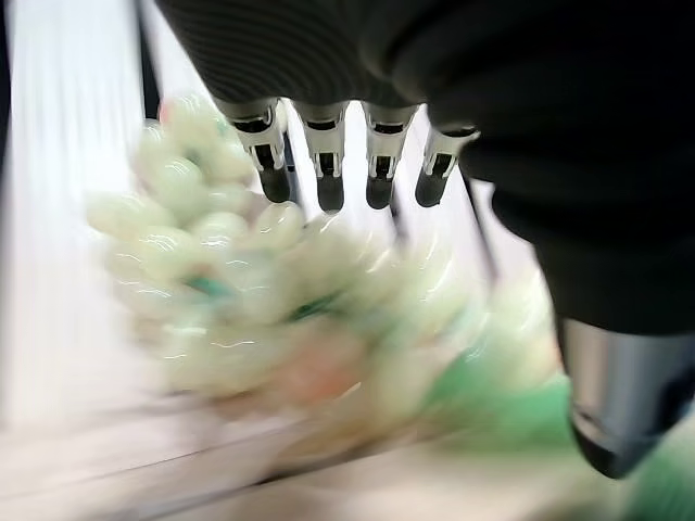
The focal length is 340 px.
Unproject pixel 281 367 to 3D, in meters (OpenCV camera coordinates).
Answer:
(-0.033, 0.039, 0.155)

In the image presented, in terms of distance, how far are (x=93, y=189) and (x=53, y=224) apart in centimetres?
2.7

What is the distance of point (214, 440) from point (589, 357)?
6.55 inches

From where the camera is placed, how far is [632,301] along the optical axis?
0.210 feet

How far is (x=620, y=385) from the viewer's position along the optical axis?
0.080 metres

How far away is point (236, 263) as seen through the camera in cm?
16.2

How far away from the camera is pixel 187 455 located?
16.7 cm

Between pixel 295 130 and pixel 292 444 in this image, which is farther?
pixel 295 130

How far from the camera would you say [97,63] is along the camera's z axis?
0.203 metres

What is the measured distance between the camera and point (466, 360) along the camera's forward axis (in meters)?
0.190

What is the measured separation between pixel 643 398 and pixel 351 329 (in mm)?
116

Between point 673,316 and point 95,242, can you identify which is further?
point 95,242

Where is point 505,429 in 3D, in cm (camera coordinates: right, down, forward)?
(6.3, 6.2, 14.4)

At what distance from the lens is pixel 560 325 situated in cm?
8.1

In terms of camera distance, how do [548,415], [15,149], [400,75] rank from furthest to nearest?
[15,149] > [548,415] > [400,75]

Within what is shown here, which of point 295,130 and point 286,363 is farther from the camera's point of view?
point 295,130

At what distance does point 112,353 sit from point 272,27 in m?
0.185

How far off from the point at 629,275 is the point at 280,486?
0.169 m

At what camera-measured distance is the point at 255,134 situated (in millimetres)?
117

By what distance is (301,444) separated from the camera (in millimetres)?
174

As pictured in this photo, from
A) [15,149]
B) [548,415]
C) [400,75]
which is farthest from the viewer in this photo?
[15,149]

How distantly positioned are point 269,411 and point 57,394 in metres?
0.106

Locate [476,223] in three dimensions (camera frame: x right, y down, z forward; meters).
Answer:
(0.105, -0.051, 0.296)
